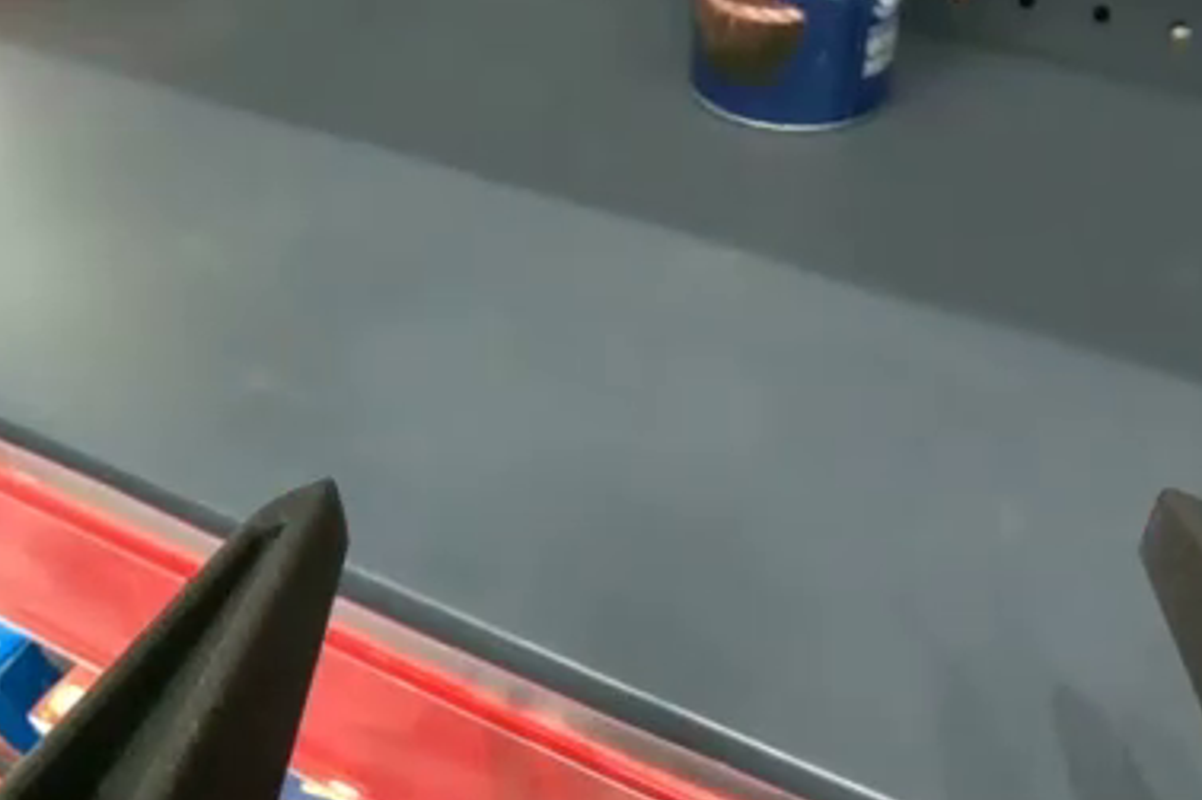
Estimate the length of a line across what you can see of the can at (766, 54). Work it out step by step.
Real size ≈ 6.1 cm
Endpoints: (693, 54), (894, 54)
Apparent size = 894 − 693 = 201 px
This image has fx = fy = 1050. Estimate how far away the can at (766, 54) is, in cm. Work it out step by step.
Depth = focal length × real size ÷ apparent size = 1050 × 6.1 ÷ 201 = 31.9 cm
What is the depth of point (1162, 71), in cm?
34.5
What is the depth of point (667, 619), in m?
0.211
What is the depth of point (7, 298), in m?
0.266
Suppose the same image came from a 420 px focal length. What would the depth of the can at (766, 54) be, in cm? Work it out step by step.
Depth = focal length × real size ÷ apparent size = 420 × 6.1 ÷ 201 = 12.7 cm
